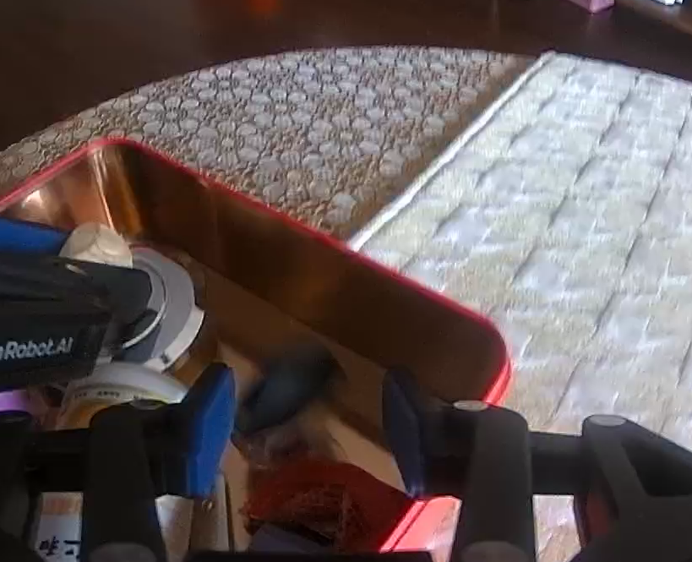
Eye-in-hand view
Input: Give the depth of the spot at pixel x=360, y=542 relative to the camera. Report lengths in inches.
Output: 6.5 in.
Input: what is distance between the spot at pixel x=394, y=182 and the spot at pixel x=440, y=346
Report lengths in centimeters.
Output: 14.9 cm.
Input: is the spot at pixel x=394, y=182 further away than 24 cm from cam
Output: Yep.
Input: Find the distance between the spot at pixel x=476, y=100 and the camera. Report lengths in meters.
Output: 0.381 m.
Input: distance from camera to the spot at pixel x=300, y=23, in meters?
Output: 1.530 m.
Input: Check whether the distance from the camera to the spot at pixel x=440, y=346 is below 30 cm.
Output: Yep.
